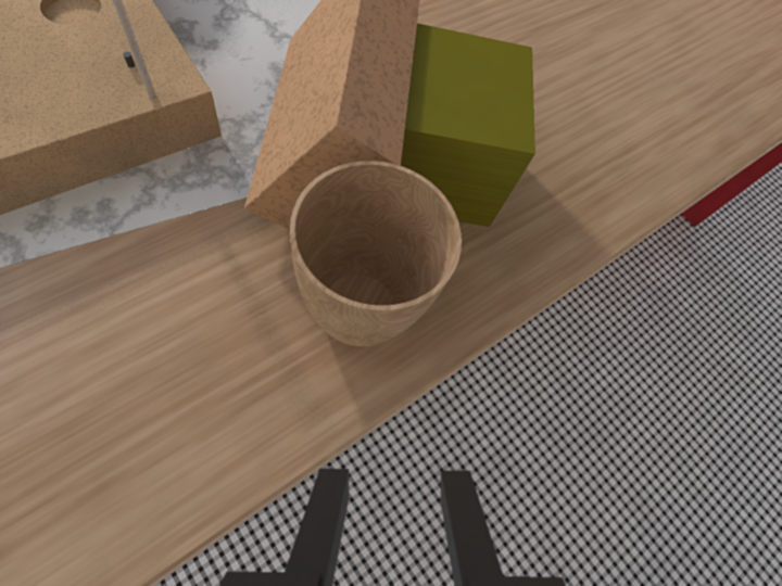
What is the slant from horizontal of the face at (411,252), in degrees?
80°

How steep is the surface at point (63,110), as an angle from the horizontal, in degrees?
0°

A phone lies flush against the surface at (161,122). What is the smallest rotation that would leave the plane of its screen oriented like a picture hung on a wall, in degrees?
0°

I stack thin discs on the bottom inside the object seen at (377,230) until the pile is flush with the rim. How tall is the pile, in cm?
9.1 cm

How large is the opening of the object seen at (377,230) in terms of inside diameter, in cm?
7.3 cm

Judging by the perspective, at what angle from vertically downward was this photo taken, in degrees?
26°

